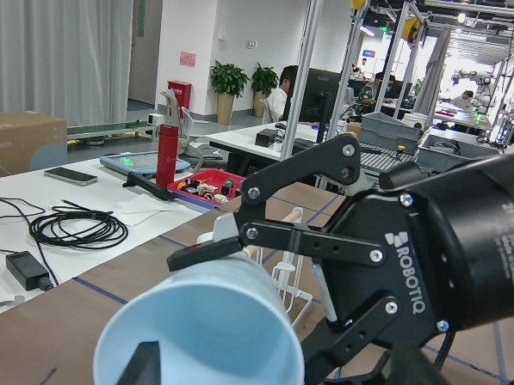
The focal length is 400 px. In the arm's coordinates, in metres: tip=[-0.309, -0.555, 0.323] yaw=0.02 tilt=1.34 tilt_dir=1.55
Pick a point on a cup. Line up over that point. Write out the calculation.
Cup: pixel (217, 318)
Going straight down, the gripper lands at: (280, 350)
Offset right in the image ≈ -0.026 m
Offset up in the image ≈ 0.065 m
Image right, in the arm's axes = (cos(yaw), sin(yaw)) = (cos(0.02), sin(0.02)) = (1.000, 0.020)
Image up, in the arm's axes = (-sin(yaw), cos(yaw)) = (-0.020, 1.000)
Move = offset right · image right + offset up · image up = -0.026 · (1.000, 0.020) + 0.065 · (-0.020, 1.000) = (-0.027, 0.064) m
Goal = tip + move = (-0.309, -0.555) + (-0.027, 0.064) = (-0.336, -0.491) m
Length of the move = √((-0.027)² + 0.064²) = 0.069 m
Lined up to begin with (within 0.02 m)? 0.069 ≥ 0.02, so no
